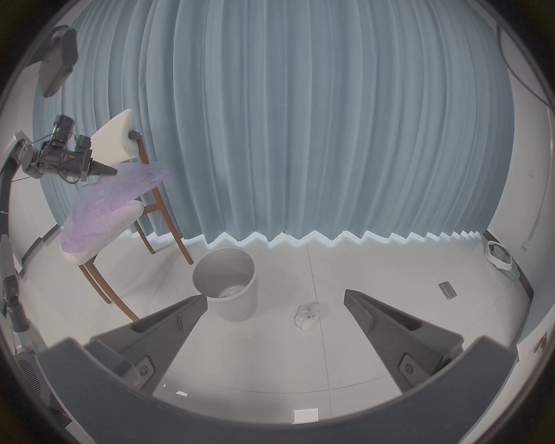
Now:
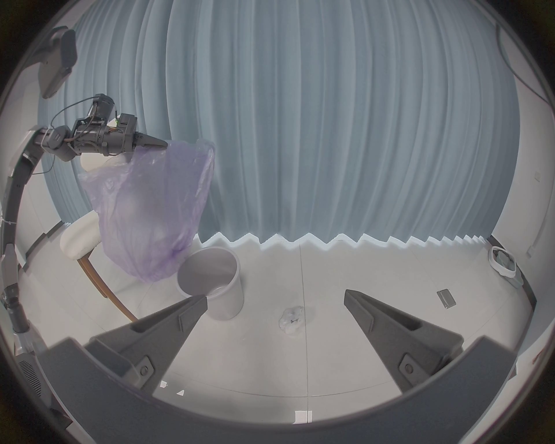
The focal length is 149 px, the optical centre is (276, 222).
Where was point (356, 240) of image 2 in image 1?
[360, 237]
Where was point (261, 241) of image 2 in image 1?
[269, 239]
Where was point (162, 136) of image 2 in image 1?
[166, 135]
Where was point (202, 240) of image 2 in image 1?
[208, 241]
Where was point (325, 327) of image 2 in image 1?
[339, 321]
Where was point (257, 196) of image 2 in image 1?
[266, 195]
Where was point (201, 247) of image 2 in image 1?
[208, 248]
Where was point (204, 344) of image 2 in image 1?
[219, 346]
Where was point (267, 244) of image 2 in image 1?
[274, 242]
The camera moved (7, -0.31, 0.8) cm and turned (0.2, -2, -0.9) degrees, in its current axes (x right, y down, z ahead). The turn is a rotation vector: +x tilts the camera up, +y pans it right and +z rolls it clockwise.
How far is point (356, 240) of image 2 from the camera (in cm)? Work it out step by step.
Same point in image 1: (360, 237)
Lens distortion: too large to triangulate
Depth ≈ 83.0 cm
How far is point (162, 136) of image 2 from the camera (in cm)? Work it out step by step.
Same point in image 1: (166, 135)
Lens distortion: too large to triangulate
Depth ≈ 56.0 cm
